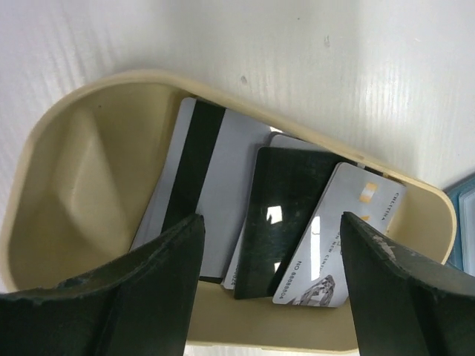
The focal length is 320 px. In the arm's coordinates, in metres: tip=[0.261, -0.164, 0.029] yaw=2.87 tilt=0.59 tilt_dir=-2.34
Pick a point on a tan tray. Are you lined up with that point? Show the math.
Tan tray: at (92, 159)
Going straight down, the gripper lands at: (264, 209)
Offset right in the picture ≈ -0.072 m
Offset up in the picture ≈ 0.032 m
Picture right, in the arm's axes = (cos(yaw), sin(yaw)) = (cos(2.87), sin(2.87)) = (-0.963, 0.268)
Picture up, in the arm's axes = (-sin(yaw), cos(yaw)) = (-0.268, -0.963)
Move = offset right · picture right + offset up · picture up = -0.072 · (-0.963, 0.268) + 0.032 · (-0.268, -0.963) = (0.061, -0.050) m
Target = tip + move = (0.261, -0.164) + (0.061, -0.050) = (0.322, -0.214) m
Distance to move = √(0.061² + (-0.050)²) = 0.079 m
Lined up (within 0.02 m)? 0.079 ≥ 0.02, so no
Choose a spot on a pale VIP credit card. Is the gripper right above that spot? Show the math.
Pale VIP credit card: at (361, 193)
Going straight down, the gripper lands at: (264, 209)
Offset right in the picture ≈ 0.051 m
Offset up in the picture ≈ 0.004 m
Picture right, in the arm's axes = (cos(yaw), sin(yaw)) = (cos(2.87), sin(2.87)) = (-0.963, 0.268)
Picture up, in the arm's axes = (-sin(yaw), cos(yaw)) = (-0.268, -0.963)
Move = offset right · picture right + offset up · picture up = 0.051 · (-0.963, 0.268) + 0.004 · (-0.268, -0.963) = (-0.050, 0.010) m
Target = tip + move = (0.261, -0.164) + (-0.050, 0.010) = (0.211, -0.154) m
Distance to move = √((-0.050)² + 0.010²) = 0.051 m
Lined up (within 0.02 m)? 0.051 ≥ 0.02, so no
